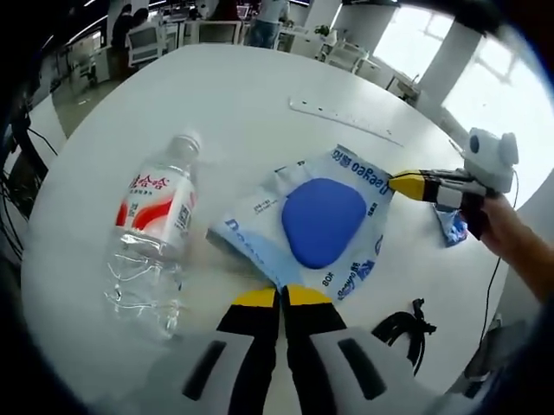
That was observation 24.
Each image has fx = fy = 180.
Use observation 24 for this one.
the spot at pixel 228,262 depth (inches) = 5.5
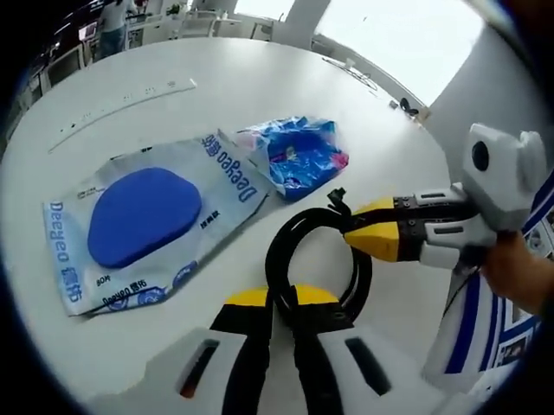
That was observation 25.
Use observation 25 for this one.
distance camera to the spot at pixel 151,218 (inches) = 4.5
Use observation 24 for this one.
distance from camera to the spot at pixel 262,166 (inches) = 7.9
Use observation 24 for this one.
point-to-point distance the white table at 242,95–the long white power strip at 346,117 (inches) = 8.5
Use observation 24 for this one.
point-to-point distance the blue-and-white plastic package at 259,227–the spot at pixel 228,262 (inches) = 1.6
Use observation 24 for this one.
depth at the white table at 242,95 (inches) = 11.1
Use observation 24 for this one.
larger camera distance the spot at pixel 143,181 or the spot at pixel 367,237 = spot at pixel 367,237
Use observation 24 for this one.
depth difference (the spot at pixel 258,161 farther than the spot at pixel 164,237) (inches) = 4.5
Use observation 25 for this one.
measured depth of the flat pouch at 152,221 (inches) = 4.4
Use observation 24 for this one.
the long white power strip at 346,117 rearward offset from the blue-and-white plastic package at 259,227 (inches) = 7.9
